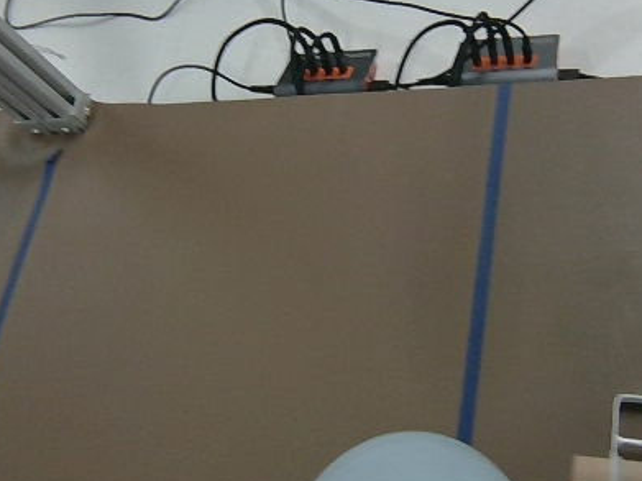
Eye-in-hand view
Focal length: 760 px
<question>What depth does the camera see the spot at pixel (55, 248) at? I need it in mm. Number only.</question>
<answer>659</answer>
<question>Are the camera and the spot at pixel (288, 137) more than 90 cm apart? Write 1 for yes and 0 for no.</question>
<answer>0</answer>
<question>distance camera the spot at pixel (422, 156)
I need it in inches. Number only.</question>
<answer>22.3</answer>
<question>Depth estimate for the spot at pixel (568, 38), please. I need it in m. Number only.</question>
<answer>0.683</answer>
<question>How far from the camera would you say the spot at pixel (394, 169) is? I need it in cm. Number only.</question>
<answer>57.1</answer>
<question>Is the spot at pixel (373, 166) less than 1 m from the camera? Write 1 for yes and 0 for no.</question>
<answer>1</answer>
